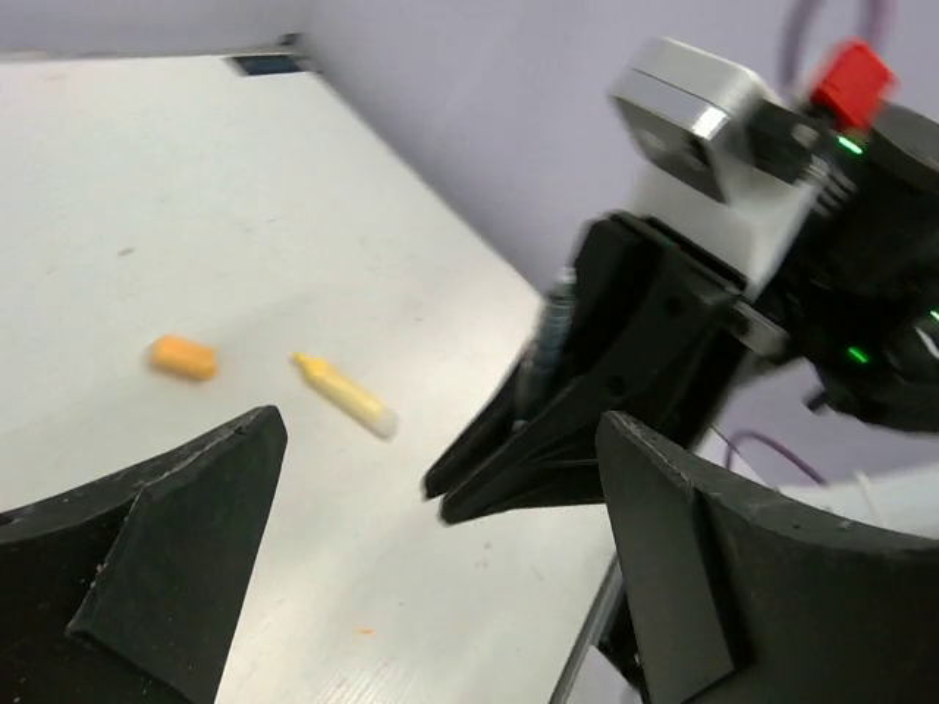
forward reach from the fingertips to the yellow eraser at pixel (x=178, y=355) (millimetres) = 178
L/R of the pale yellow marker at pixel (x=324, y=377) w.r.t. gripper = left
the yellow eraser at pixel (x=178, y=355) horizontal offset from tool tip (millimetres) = left: 197
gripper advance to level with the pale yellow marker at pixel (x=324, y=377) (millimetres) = 206
